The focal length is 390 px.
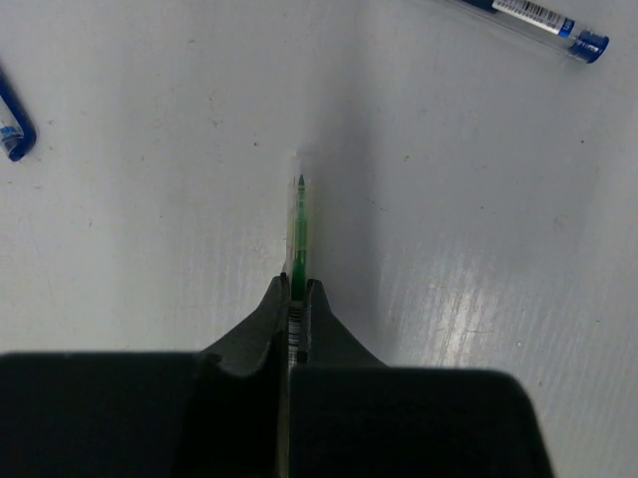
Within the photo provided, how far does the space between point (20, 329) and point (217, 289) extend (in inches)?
3.91

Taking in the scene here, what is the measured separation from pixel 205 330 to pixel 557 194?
142 millimetres

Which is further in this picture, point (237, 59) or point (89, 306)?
point (89, 306)

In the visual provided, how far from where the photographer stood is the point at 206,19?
0.14 m

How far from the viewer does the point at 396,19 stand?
129 mm

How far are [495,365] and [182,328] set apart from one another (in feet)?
0.41

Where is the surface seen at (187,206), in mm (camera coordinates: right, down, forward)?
(-51, -14, 153)

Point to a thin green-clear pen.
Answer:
(299, 231)

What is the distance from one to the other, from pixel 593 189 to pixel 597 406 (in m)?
0.08

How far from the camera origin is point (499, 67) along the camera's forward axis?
127mm

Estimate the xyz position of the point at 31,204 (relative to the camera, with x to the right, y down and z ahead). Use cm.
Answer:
(-12.1, -1.6, 16.3)

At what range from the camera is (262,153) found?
0.14 m

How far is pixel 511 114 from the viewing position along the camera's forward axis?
0.13 m

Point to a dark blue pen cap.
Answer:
(11, 130)

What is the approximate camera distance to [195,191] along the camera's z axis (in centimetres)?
15.1

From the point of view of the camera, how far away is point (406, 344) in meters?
0.15

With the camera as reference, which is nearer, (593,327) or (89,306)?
(593,327)

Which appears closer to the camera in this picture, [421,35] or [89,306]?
[421,35]

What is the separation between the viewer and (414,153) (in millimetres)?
137
